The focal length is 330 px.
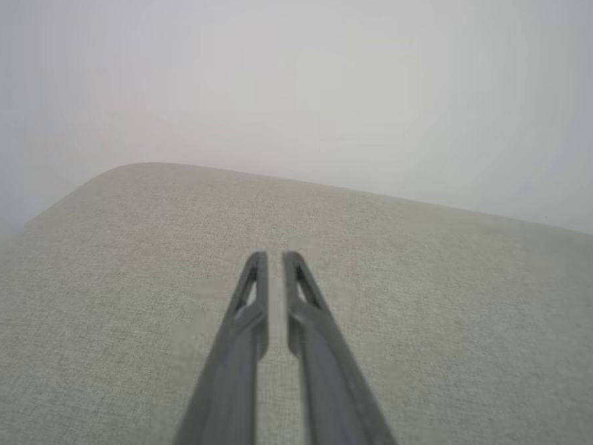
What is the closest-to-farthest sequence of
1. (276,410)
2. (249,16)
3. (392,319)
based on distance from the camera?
(276,410) < (392,319) < (249,16)

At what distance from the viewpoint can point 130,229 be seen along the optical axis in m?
0.348

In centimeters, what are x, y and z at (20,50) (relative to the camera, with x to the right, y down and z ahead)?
(-52.6, -32.8, 56.8)

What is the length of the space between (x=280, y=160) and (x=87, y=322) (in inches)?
19.99

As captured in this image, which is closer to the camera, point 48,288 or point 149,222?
point 48,288

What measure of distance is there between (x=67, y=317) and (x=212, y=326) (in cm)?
11.2

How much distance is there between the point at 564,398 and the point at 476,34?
1.833ft

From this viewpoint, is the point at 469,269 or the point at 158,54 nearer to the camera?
the point at 469,269

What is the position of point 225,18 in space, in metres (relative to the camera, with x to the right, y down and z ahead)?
(-0.124, -0.354, 0.549)

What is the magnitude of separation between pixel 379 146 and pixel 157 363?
0.575m

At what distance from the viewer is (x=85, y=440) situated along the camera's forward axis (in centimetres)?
18.2

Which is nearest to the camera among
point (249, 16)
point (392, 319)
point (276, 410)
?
point (276, 410)

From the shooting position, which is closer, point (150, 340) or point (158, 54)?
point (150, 340)

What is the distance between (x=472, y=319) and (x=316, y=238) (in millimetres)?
165

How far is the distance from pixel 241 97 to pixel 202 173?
0.200 metres

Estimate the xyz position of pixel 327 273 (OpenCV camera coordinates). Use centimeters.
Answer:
(3.0, 4.8, 32.0)

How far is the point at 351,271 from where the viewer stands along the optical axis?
327 mm

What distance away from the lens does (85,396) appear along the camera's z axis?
20.1 centimetres

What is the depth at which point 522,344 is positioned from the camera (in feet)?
0.926

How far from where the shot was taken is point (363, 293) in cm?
30.5

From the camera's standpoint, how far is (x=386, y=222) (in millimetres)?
427

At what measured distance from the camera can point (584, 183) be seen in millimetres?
700

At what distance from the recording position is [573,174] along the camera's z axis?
0.691 metres
